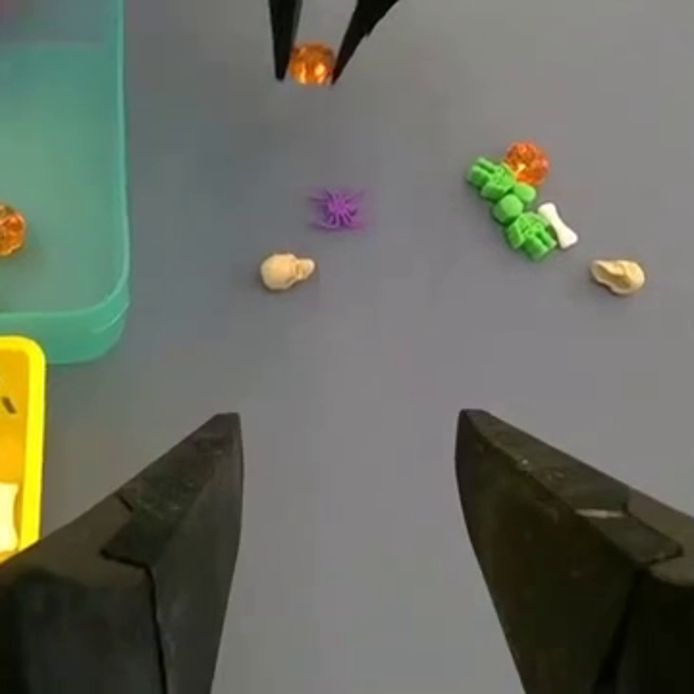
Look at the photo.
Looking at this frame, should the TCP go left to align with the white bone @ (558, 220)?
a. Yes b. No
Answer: b
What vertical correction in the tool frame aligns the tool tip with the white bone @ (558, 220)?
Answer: 0.6 centimetres up
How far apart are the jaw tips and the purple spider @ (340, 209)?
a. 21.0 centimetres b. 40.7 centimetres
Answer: a
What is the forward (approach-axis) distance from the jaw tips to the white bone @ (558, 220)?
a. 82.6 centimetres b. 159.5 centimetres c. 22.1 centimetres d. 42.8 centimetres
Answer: c
